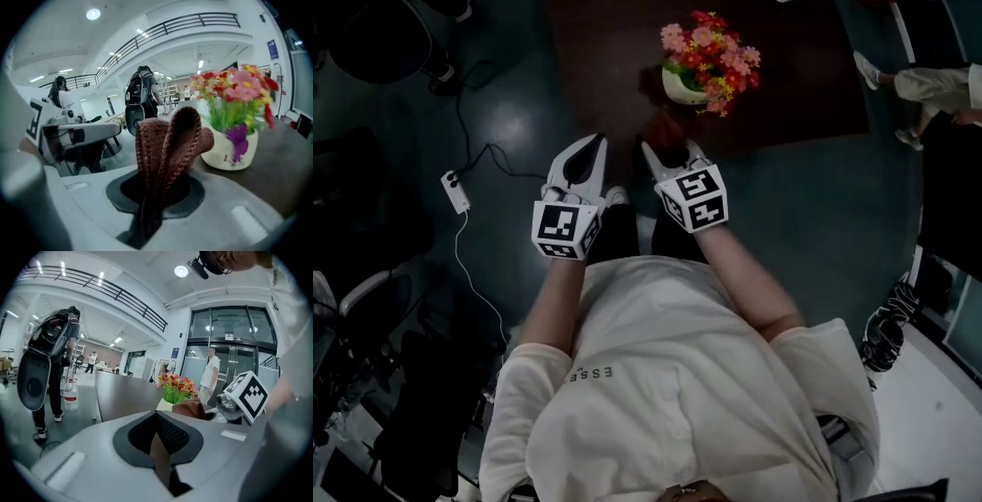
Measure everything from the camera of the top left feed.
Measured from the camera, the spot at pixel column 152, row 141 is 6.9 centimetres away.
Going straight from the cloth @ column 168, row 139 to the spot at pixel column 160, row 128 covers 1.6 centimetres.
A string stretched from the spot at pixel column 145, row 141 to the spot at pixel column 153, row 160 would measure 2.0 centimetres.
